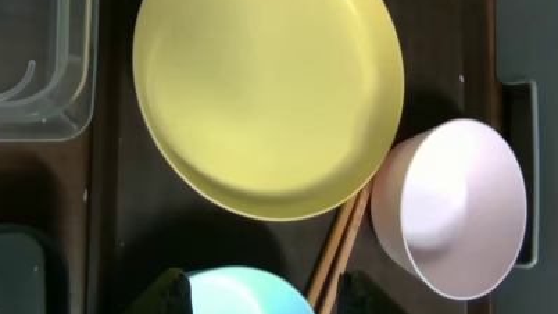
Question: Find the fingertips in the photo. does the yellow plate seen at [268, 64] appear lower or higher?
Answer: higher

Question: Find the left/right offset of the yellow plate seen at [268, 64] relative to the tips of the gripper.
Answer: right: 0.005m

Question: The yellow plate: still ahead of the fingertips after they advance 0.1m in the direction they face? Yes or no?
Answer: yes

